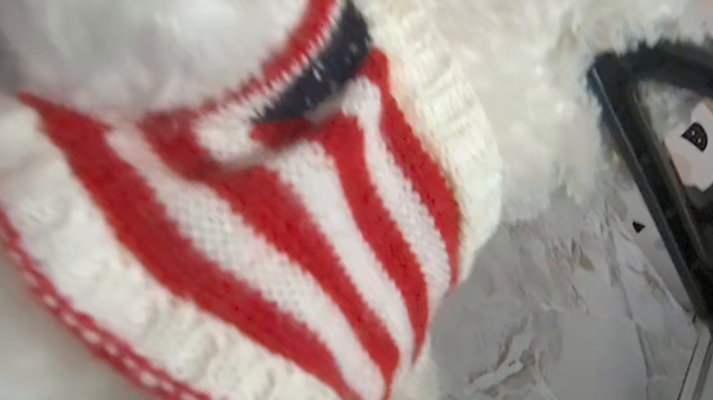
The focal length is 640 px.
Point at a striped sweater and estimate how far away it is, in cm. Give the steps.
Pixel: (244, 240)
Endpoints: (105, 361), (360, 13)
Size in the image = √((360 - 105)² + (361 - 13)²) = 431 px
Physical size ≈ 7.4 cm
Depth = focal length · physical size / size in the image = 640 · 7.4 / 431 = 11.0 cm
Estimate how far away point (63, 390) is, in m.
0.103
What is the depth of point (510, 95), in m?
0.155
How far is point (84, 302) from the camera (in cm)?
9.7
